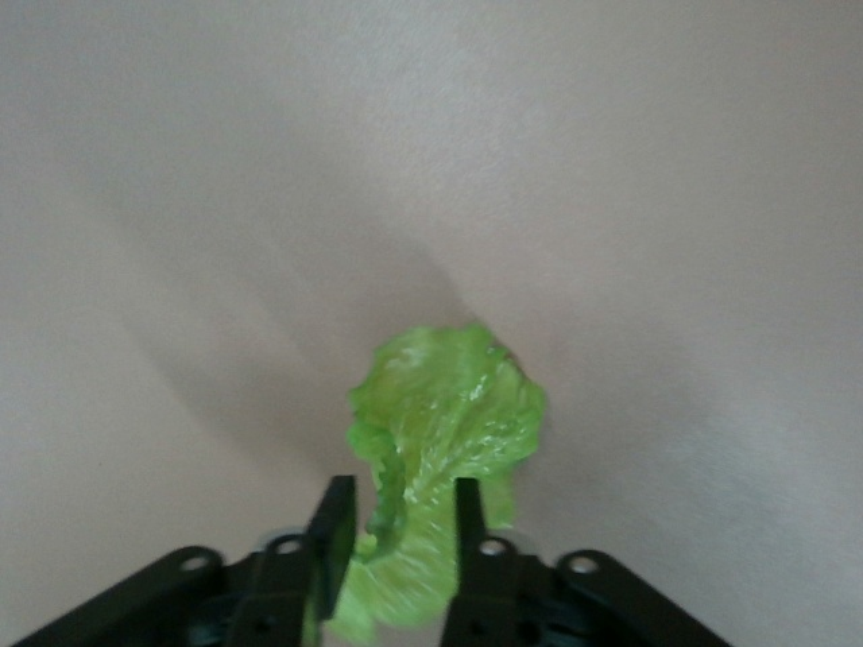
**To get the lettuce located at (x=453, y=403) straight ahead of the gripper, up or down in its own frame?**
up

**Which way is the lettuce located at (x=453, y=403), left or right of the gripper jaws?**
right

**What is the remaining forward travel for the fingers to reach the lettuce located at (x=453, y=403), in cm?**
3.0

